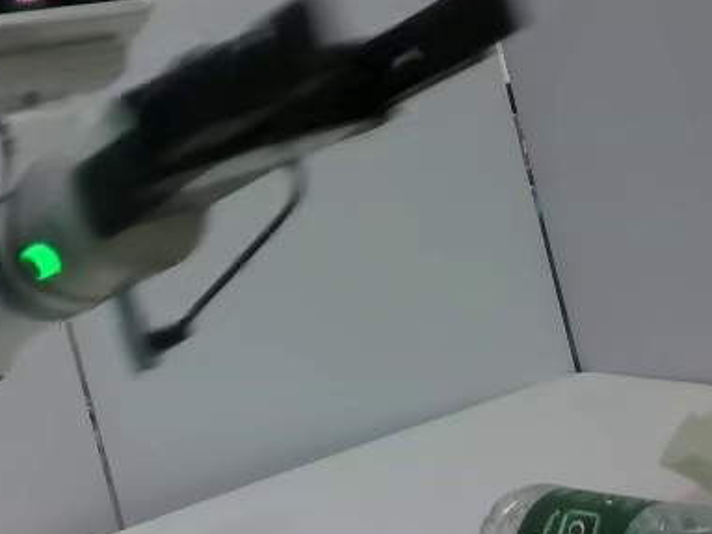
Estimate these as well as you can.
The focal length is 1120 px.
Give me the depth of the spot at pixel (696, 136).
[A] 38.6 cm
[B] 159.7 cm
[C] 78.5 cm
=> [C]
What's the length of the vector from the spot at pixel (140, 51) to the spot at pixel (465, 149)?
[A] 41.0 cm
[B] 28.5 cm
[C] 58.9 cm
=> [B]
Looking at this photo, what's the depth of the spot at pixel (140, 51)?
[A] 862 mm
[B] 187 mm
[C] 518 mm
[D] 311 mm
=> [A]
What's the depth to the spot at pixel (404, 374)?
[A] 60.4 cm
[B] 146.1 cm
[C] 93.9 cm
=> [C]
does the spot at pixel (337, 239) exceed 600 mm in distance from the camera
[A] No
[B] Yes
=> [B]
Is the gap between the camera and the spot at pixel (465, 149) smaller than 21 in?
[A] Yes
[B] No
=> [B]
